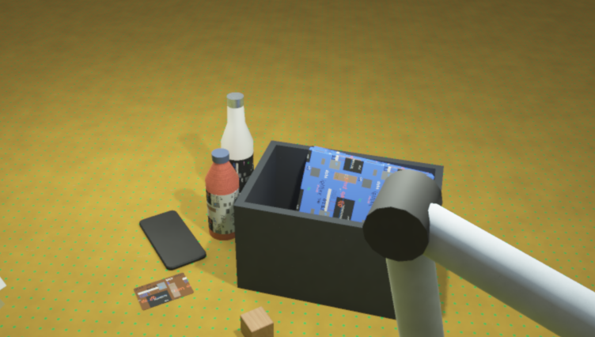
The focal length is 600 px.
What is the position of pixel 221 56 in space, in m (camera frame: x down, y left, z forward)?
(-0.338, 0.230, 1.797)

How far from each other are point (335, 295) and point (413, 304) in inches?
16.20

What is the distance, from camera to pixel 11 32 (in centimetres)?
192.5

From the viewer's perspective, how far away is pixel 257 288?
38.30 inches

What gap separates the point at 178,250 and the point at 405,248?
632 mm

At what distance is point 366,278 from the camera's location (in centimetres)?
90.2

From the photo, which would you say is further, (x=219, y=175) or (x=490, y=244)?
(x=219, y=175)

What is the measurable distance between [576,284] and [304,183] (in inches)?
22.53

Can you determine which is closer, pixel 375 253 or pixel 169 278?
pixel 375 253

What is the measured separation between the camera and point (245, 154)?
1.099 metres

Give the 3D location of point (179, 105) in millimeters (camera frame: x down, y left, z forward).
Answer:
(-161, 303, 1524)

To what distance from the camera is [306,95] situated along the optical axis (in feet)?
5.212

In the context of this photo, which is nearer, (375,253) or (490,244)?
(490,244)

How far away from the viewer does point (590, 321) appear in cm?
43.8

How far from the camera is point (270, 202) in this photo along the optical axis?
1.070 metres

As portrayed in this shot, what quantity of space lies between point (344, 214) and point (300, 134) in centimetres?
45.9

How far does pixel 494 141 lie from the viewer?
140.6cm
